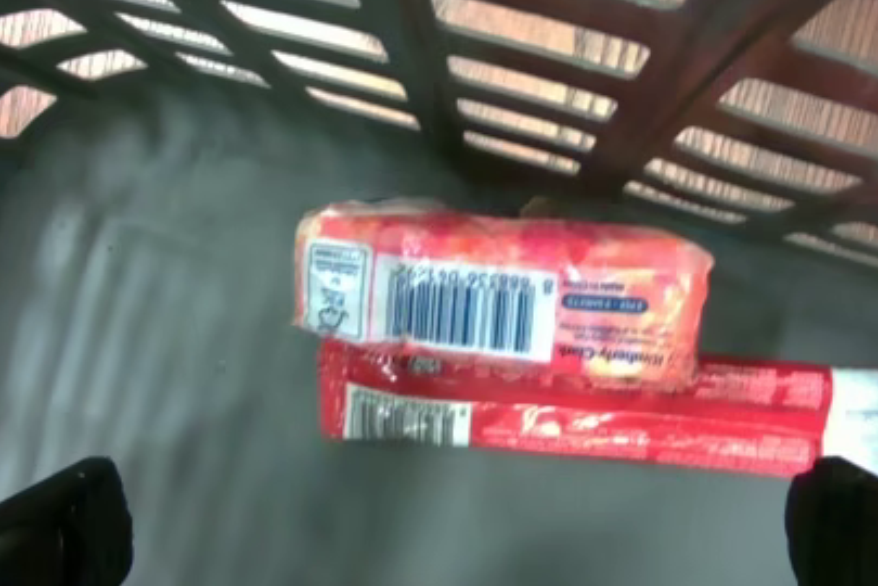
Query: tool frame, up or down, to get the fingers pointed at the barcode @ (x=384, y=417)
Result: It's down in the gripper's frame.
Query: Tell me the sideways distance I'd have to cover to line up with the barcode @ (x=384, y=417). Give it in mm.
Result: About 20 millimetres left.
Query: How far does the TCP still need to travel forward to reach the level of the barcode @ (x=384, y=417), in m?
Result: 0.068 metres forward.
